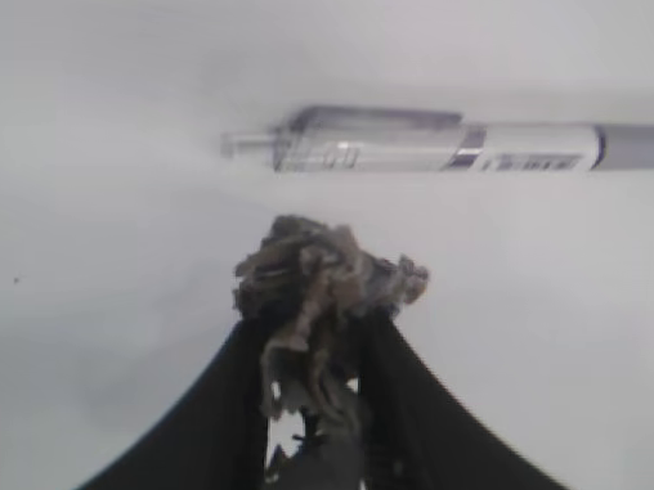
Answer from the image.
What depth would a depth sensor at the camera report for the grey pen at <457, 147>?
6.2 inches
Does pixel <264, 151> fall at a range of less than 10 inches from the camera?
Yes
Camera-to-pixel <485, 158> range?
6.3 inches
Ranking pixel <522, 371> and pixel <359, 467> by distance from the camera, which comes out farther?
Pixel <522, 371>
Is pixel <188, 239> more distant from the camera than 4 inches?
Yes
Which is the far one, pixel <243, 295> or pixel <542, 372>?
Pixel <542, 372>
